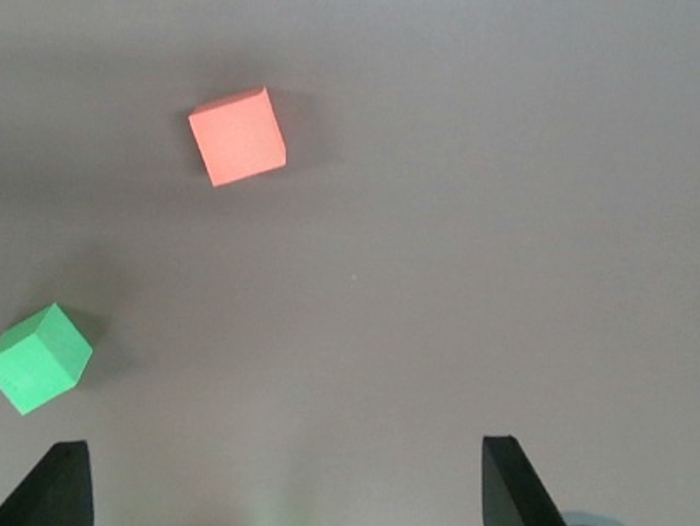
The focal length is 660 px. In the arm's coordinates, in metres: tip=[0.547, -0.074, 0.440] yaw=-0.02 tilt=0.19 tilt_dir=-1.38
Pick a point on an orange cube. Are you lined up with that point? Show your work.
Orange cube: at (237, 132)
Going straight down, the gripper lands at: (292, 126)
Offset right in the picture ≈ -0.043 m
Offset up in the picture ≈ 0.007 m
Picture right, in the arm's axes = (cos(yaw), sin(yaw)) = (cos(-0.02), sin(-0.02)) = (1.000, -0.020)
Picture up, in the arm's axes = (-sin(yaw), cos(yaw)) = (0.020, 1.000)
Move = offset right · picture right + offset up · picture up = -0.043 · (1.000, -0.020) + 0.007 · (0.020, 1.000) = (-0.043, 0.008) m
New position = tip + move = (0.547, -0.074) + (-0.043, 0.008) = (0.504, -0.066) m
Length of the move = √((-0.043)² + 0.008²) = 0.044 m
Lined up (within 0.02 m)? 0.044 ≥ 0.02, so no
